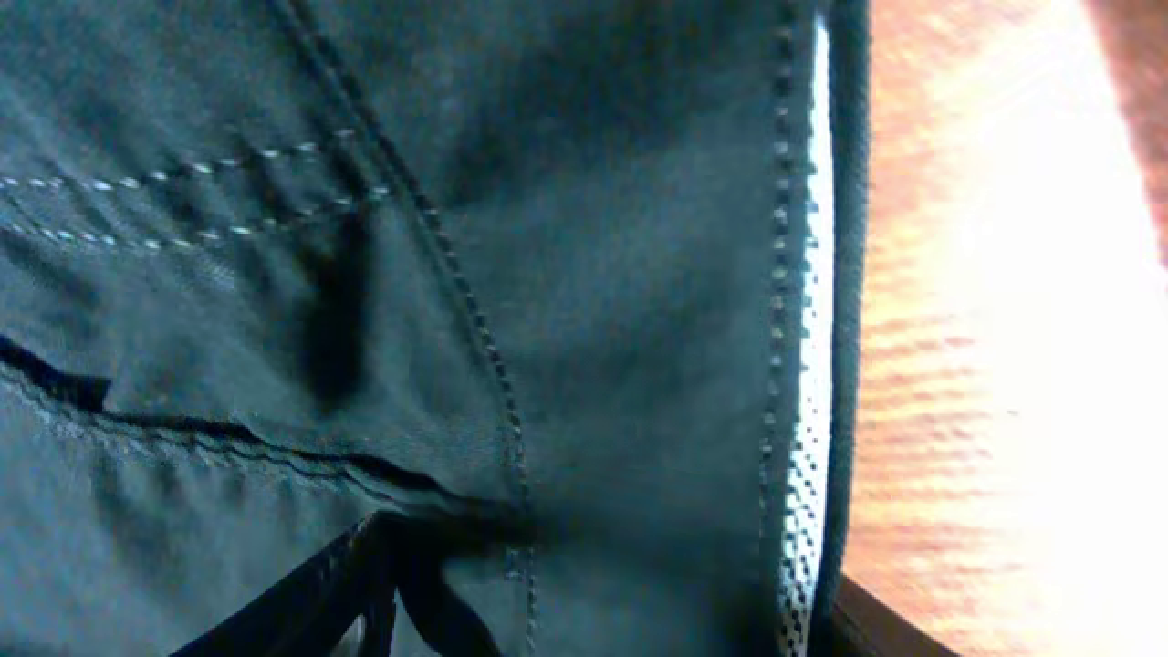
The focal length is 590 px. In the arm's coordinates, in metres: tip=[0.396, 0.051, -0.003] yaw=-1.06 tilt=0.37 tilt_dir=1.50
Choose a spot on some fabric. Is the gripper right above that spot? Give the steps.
Fabric: at (404, 229)
Going straight down, the gripper lands at: (585, 530)
Error right in the image ≈ -0.034 m
Error up in the image ≈ 0.049 m
Image right, in the arm's axes = (cos(yaw), sin(yaw)) = (cos(-1.06), sin(-1.06)) = (0.489, -0.872)
Image up, in the arm's axes = (-sin(yaw), cos(yaw)) = (0.872, 0.489)
Move = error right × image right + error up × image up = -0.034 × (0.489, -0.872) + 0.049 × (0.872, 0.489) = (0.026, 0.054) m
New position = tip + move = (0.396, 0.051) + (0.026, 0.054) = (0.422, 0.105) m
Length of the move = √(0.026² + 0.054²) = 0.060 m
Lined up (within 0.02 m)? 0.060 ≥ 0.02, so no
